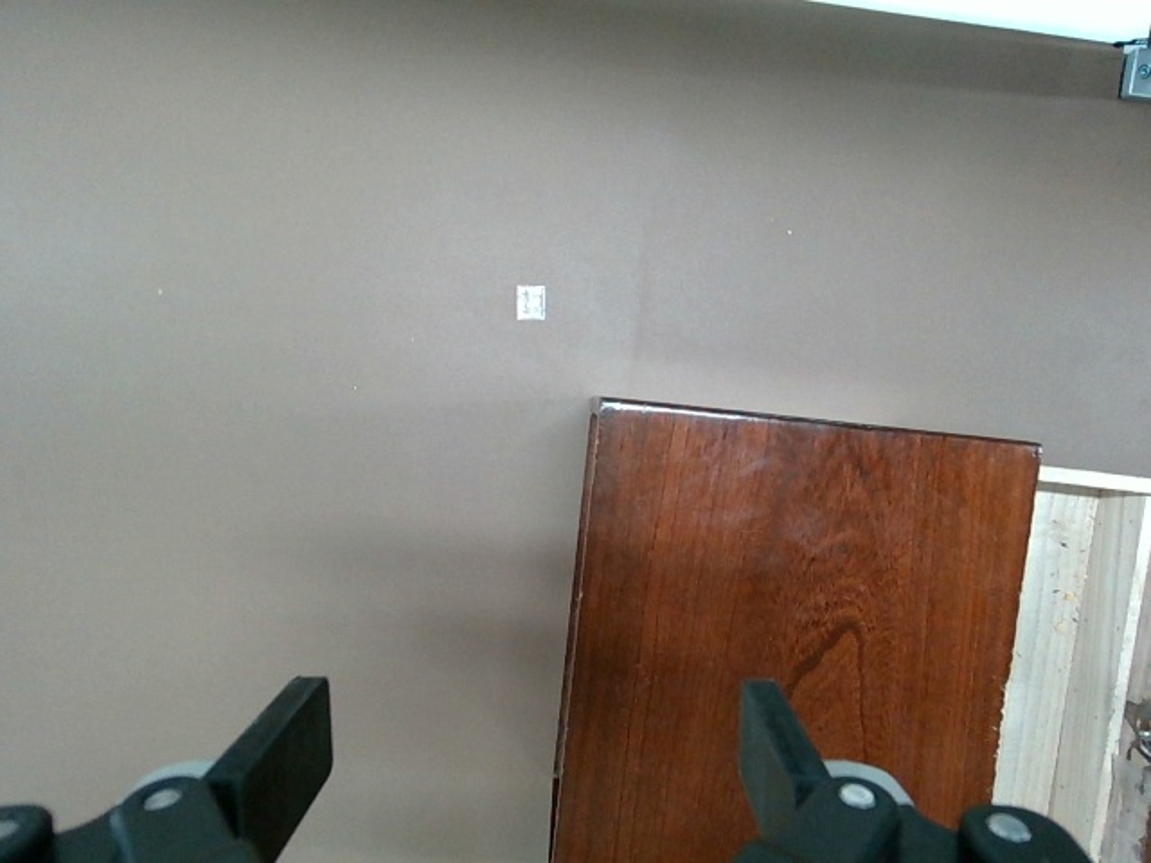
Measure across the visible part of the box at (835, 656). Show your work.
Real span ≈ 25.8 cm
Edges: (568, 629), (1008, 675)
Apparent span = √((1008 - 568)² + (675 - 629)²) = 442 px
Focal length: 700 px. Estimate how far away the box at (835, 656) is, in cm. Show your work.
Distance = focal length · real span / apparent span = 700 · 25.8 / 442 = 40.9 cm
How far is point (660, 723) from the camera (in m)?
0.40
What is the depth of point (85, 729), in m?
0.60
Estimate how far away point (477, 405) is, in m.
0.60
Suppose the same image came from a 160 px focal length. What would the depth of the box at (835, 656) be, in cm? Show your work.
Distance = focal length · real span / apparent span = 160 · 25.8 / 442 = 9.3 cm
